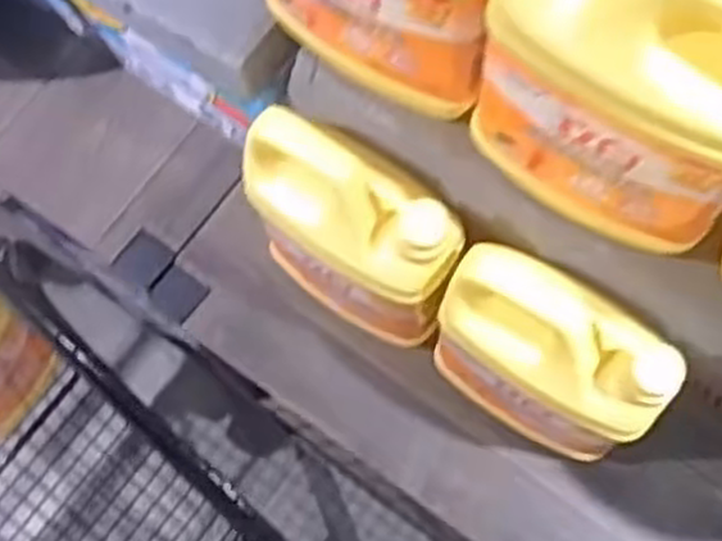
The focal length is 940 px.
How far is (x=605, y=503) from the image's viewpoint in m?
0.697

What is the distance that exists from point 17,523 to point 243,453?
0.472 meters

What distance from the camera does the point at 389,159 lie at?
0.607 metres

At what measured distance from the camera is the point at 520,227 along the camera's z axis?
0.595m

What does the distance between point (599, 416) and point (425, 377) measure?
20.7 centimetres

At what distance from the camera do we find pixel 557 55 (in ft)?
1.366

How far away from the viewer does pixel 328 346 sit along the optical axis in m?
0.740

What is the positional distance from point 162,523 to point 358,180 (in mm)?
675

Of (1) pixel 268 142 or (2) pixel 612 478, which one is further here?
(2) pixel 612 478

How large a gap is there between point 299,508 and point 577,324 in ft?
3.443

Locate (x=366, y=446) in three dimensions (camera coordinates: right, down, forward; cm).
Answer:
(0.4, 13.8, 73.3)

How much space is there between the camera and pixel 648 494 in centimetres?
69.9

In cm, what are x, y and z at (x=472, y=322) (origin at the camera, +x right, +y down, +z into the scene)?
(6.8, 3.1, 56.6)

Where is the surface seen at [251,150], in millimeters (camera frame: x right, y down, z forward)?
(-68, -75, 586)

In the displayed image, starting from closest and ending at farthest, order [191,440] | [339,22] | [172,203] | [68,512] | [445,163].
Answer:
[339,22]
[445,163]
[172,203]
[68,512]
[191,440]

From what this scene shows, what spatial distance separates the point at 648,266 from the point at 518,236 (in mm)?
83

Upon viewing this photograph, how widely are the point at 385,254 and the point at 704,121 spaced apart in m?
0.226

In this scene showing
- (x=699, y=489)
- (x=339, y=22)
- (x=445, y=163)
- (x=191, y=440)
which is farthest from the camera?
(x=191, y=440)

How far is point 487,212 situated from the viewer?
0.600m

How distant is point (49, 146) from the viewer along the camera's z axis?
80.5cm

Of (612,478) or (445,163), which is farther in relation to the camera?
(612,478)

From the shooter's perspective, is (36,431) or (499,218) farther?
(36,431)

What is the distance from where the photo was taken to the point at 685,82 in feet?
1.275
